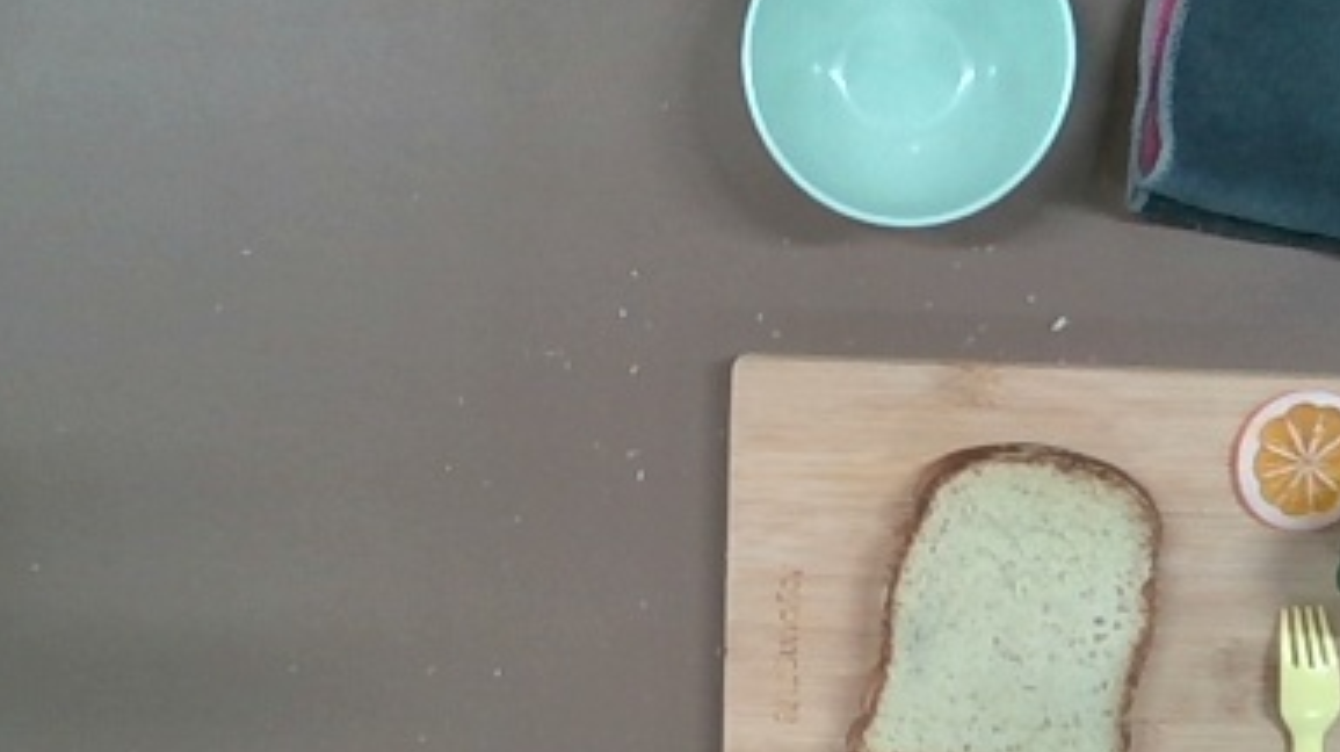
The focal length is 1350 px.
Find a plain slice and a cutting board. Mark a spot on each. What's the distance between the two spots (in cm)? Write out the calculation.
Plain slice: pixel (1021, 600), depth ≈ 54.4 cm
Cutting board: pixel (837, 440), depth ≈ 55.2 cm
Gap in the image plane ≈ 9.8 cm
Depth gap = 55.2 - 54.4 = 0.8 cm
Total distance = √(gap in the image plane² + depth gap²) = √(9.8² + 0.8²) = 9.8 cm
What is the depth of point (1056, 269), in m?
0.552
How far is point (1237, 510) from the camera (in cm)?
55.3
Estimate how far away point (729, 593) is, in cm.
56.5
